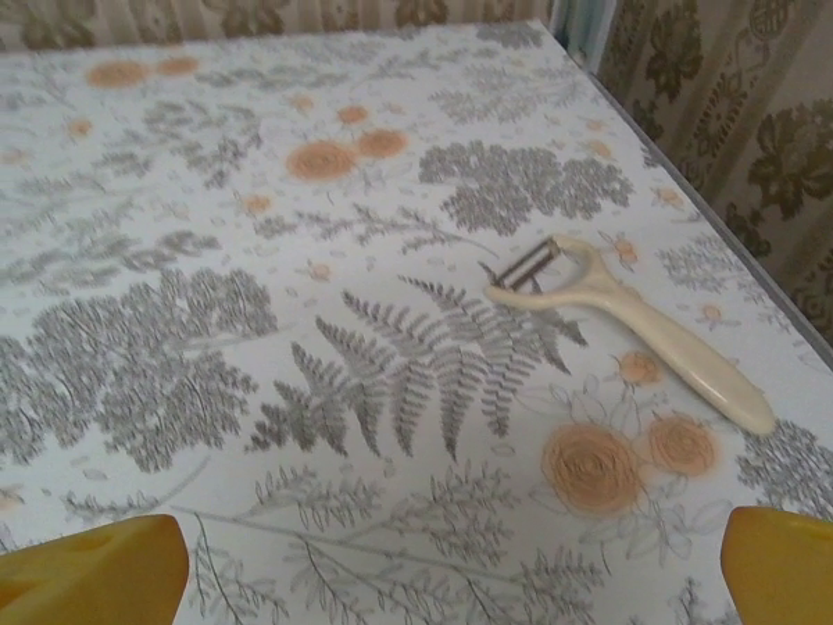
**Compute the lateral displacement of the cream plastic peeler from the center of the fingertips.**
Right by 9.3 centimetres.

